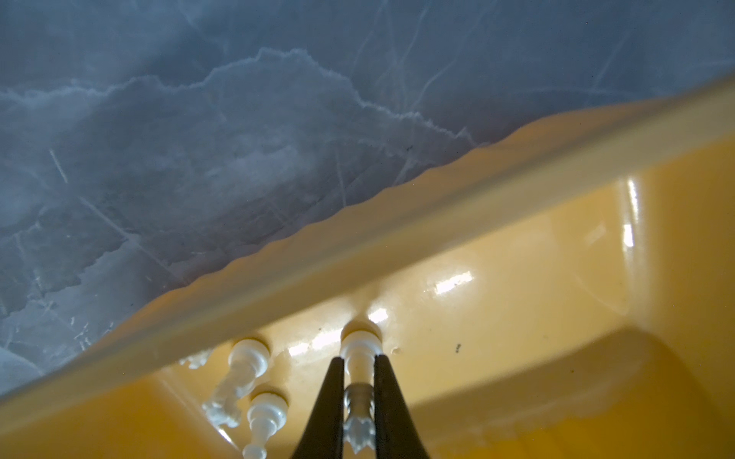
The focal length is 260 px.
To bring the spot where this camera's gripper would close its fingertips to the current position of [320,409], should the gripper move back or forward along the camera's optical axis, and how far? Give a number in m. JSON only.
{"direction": "back", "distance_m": 0.026}

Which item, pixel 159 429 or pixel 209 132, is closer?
pixel 209 132

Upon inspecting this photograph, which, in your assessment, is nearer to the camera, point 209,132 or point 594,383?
point 209,132

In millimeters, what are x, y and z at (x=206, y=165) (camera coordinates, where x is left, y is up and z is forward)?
(57, 20, 97)

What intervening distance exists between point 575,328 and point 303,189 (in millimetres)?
136

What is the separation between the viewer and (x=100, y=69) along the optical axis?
8.7cm

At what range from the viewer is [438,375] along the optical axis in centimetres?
12.9

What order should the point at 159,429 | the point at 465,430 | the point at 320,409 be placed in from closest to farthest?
1. the point at 320,409
2. the point at 159,429
3. the point at 465,430

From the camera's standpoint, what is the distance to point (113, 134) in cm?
9.3

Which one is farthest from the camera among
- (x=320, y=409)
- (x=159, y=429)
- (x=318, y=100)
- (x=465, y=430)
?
(x=465, y=430)

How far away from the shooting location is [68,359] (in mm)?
129

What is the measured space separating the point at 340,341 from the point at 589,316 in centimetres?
11.4

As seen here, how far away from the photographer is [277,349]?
0.12 m

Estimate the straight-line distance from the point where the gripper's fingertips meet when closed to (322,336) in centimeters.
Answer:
2.9

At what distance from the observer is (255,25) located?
3.26 inches

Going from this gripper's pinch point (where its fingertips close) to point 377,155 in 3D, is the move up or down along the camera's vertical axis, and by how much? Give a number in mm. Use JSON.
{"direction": "up", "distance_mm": 74}

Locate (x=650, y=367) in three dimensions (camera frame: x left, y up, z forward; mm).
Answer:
(-135, -63, 119)

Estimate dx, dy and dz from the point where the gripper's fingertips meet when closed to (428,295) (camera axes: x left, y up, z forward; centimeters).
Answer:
(-3.1, 2.1, 1.8)

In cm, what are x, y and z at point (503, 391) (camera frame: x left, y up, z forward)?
(-7.4, -8.1, 13.2)

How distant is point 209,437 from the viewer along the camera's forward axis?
13.5cm

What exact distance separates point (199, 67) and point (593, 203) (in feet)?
0.49

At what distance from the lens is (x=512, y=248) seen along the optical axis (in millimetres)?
105

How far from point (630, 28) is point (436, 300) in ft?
0.36

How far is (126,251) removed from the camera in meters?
0.11

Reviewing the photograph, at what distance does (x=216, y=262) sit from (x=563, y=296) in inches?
5.96

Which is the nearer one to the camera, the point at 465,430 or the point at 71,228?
the point at 71,228

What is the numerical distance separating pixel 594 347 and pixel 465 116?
0.12 meters
